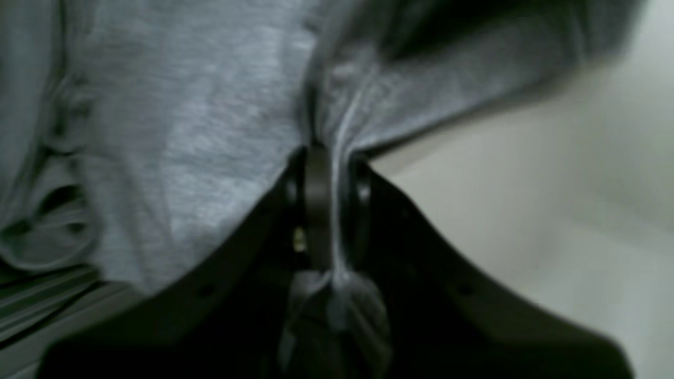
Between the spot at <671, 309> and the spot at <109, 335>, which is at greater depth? the spot at <671, 309>
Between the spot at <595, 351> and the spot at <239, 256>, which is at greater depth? the spot at <239, 256>
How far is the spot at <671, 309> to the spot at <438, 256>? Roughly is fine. 8 centimetres
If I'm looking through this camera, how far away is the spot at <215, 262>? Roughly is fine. 6 centimetres
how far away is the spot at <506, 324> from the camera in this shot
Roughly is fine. 5 centimetres
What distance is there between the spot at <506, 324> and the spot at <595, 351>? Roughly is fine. 1 centimetre
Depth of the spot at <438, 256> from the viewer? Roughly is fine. 6 centimetres
